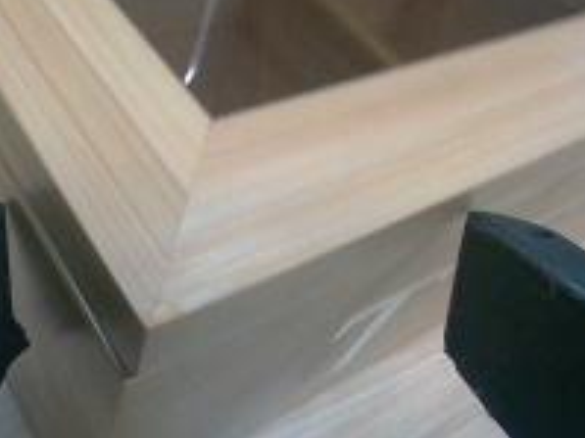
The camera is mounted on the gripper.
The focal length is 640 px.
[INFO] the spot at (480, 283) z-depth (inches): 3.6
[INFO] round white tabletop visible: no
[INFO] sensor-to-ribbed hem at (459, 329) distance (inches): not in the image
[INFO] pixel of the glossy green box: glossy green box not found
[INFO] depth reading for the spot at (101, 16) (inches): 3.5
